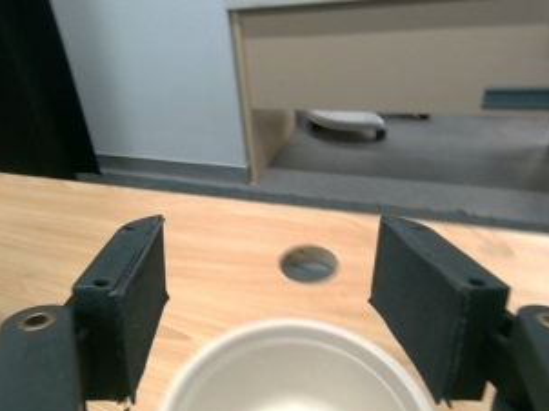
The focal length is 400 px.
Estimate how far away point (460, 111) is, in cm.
122.5
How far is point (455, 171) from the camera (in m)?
1.540
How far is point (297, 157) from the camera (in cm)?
181.2
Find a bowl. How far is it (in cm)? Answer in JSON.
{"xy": [299, 382], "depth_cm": 22.9}
